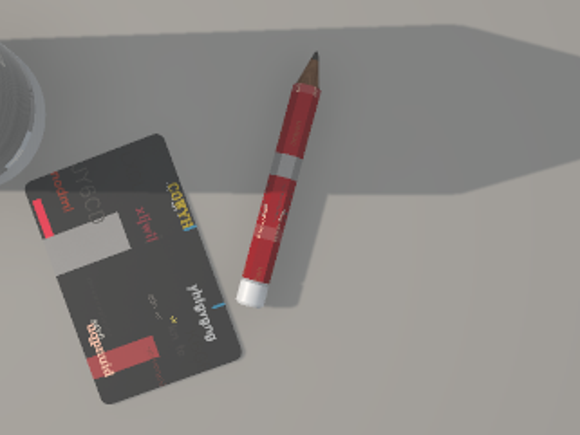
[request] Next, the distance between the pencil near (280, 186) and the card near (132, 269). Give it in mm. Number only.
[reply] 61
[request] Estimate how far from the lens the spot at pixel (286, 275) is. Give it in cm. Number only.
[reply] 29.2
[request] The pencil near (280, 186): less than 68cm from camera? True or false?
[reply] True.
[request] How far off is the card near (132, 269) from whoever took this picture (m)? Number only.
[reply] 0.289
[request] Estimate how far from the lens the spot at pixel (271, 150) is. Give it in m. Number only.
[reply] 0.293
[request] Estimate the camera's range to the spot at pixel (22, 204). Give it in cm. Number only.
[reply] 28.8
